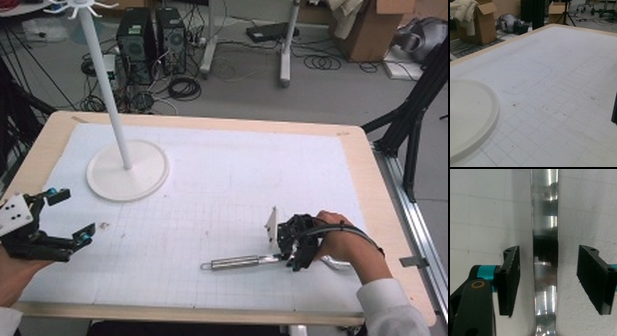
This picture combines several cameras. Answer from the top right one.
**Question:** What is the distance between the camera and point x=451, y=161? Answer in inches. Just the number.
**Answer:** 8

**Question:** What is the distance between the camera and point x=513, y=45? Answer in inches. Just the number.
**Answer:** 23

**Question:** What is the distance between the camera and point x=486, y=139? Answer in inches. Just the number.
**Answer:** 10

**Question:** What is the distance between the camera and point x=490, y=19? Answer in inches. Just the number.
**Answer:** 89

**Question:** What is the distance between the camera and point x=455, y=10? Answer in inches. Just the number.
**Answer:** 77

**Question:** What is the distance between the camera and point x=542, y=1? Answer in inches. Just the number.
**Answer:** 58

